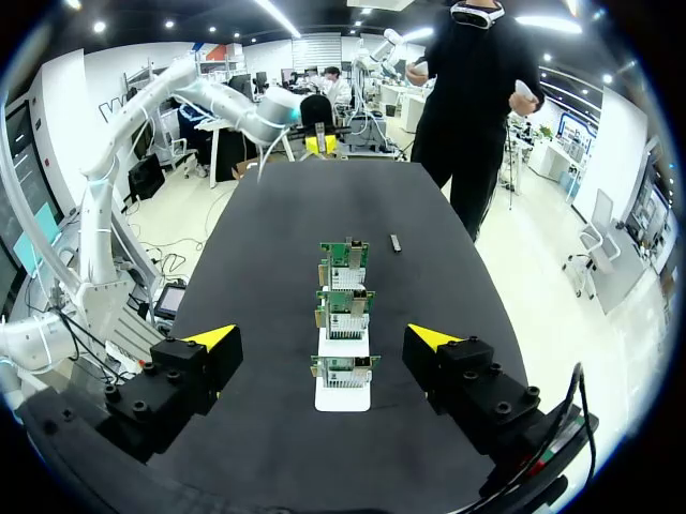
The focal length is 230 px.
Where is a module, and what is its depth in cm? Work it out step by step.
Pixel: (341, 313)
Opposite edges: (315, 314), (368, 314)
Apparent size = 368 - 315 = 53 px
Physical size ≈ 6.7 cm
Distance = focal length · physical size / apparent size = 230 · 6.7 / 53 = 29.1 cm
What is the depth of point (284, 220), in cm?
57.4
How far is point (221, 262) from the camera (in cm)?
48.0
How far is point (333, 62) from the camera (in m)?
3.821
